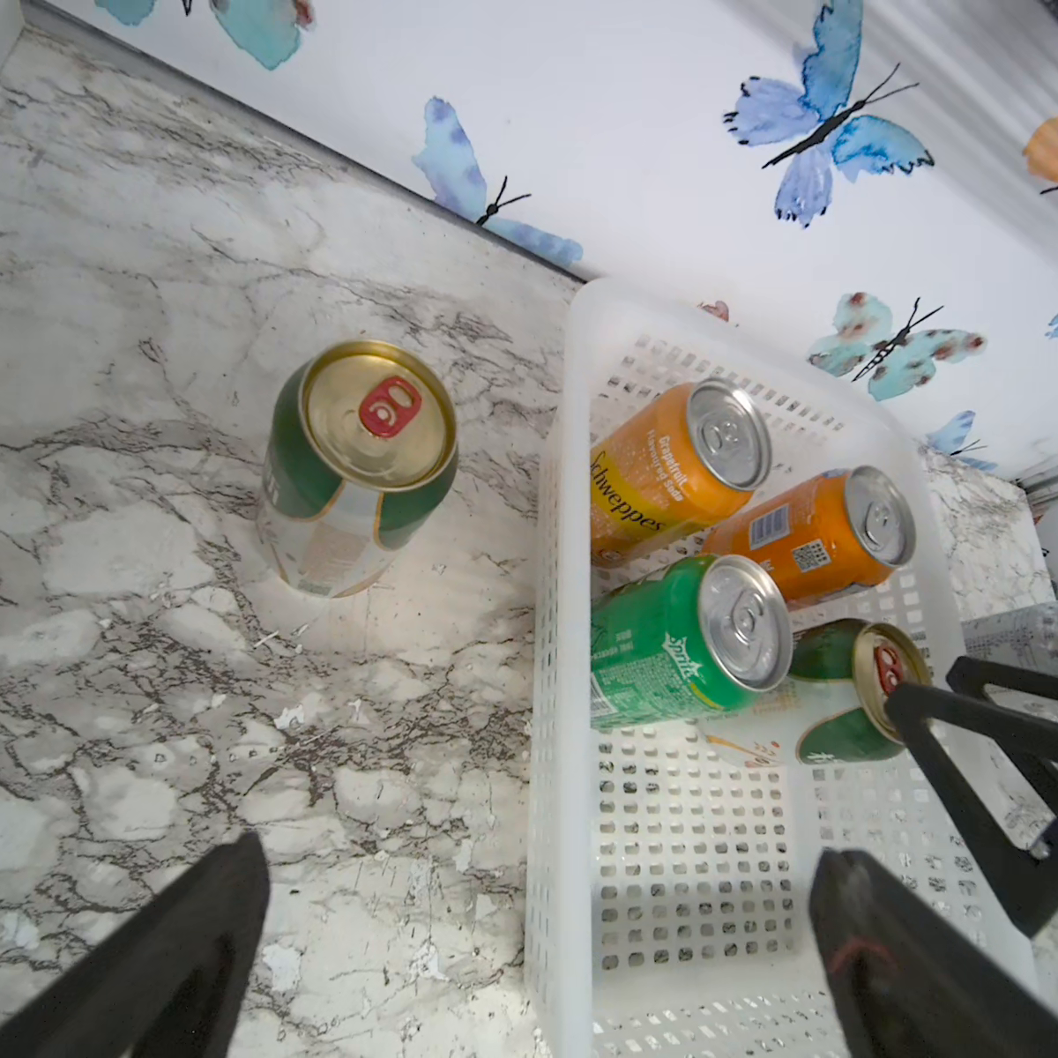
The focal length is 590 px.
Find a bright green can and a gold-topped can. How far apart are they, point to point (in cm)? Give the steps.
Bright green can: at (690, 641), depth ≈ 23.1 cm
Gold-topped can: at (361, 453), depth ≈ 19.3 cm
Difference in the image plane ≈ 13.3 cm
Depth difference = 23.1 − 19.3 = 3.8 cm
Distance = √(difference in the image plane² + depth difference²) = √(13.3² + 3.8²) = 13.8 cm
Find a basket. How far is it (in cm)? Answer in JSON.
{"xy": [679, 843], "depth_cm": 33.1}
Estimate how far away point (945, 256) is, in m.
0.438
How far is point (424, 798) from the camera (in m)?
0.278
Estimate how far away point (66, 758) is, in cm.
22.2
